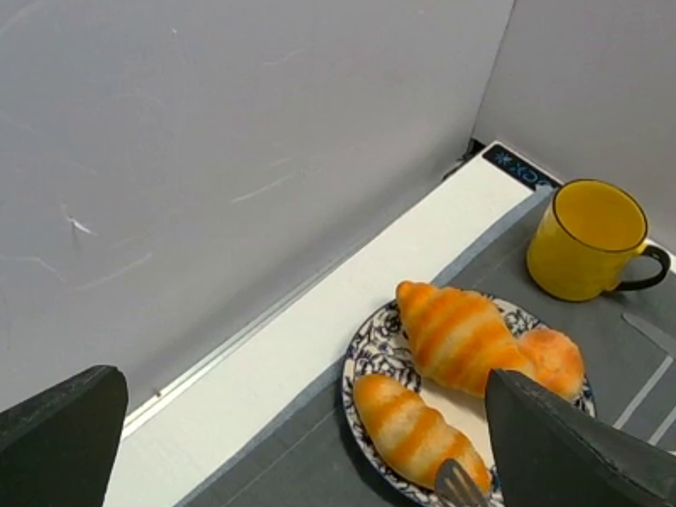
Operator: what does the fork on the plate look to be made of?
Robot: Metal, by the look of it.
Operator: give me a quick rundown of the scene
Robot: A patterned plate holding bread rolls sits on a dark grey surface, with a yellow mug nearby. Plain grey panels stand behind them, and the dark gripper fingers show at the lower edges of the view.
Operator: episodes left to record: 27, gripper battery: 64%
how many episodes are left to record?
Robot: There are 27 episodes left to record.
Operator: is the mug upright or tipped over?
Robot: The mug is standing upright.
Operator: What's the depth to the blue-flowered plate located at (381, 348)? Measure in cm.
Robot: 57.4 cm, roughly.
